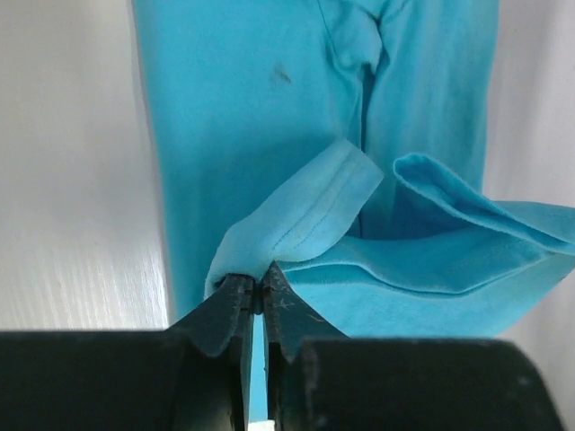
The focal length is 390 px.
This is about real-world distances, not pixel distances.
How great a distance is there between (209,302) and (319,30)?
157 millimetres

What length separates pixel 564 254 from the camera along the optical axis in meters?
0.18

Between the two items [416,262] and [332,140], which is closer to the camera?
[416,262]

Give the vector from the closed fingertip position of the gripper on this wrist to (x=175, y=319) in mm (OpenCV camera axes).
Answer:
(-49, 36, 57)

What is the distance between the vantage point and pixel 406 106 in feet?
0.74

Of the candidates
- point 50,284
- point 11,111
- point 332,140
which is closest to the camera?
point 11,111

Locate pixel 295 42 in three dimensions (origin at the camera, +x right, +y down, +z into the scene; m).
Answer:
(0.004, -0.087, 0.195)

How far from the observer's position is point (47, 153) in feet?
0.54

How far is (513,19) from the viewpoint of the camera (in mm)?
255

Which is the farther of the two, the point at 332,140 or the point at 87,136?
the point at 332,140

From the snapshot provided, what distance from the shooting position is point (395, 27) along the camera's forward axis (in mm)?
210

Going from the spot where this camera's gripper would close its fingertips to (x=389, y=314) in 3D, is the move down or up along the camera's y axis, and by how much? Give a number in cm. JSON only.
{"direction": "down", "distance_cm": 2.5}

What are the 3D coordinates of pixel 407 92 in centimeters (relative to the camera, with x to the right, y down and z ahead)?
(6.7, -7.0, 22.2)

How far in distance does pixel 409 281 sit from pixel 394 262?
0.035ft

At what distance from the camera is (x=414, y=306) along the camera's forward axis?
176 mm

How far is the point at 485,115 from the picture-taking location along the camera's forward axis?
256 mm

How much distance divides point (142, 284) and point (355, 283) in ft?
0.35

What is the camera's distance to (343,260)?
156 mm

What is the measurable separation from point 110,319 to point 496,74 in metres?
0.28

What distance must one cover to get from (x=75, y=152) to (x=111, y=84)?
0.04 metres

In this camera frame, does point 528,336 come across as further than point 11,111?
Yes

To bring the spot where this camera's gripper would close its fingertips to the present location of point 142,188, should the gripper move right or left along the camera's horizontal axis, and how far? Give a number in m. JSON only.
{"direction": "left", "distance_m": 0.059}

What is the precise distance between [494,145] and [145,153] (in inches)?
9.00

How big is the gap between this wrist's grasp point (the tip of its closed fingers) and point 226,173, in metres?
0.07

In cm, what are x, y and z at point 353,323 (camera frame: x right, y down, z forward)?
(3.0, 5.0, 18.0)

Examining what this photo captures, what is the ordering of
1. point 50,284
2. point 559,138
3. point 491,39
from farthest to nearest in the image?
point 559,138
point 491,39
point 50,284

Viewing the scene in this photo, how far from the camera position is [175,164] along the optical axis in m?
0.19
